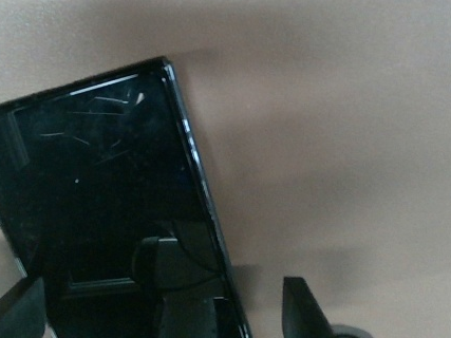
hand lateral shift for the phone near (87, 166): Left by 2.4 cm.
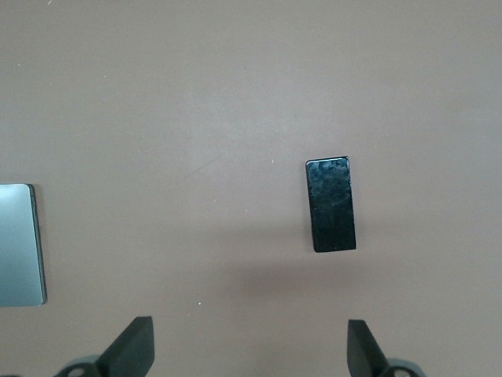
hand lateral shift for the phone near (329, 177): Right by 10.4 cm.
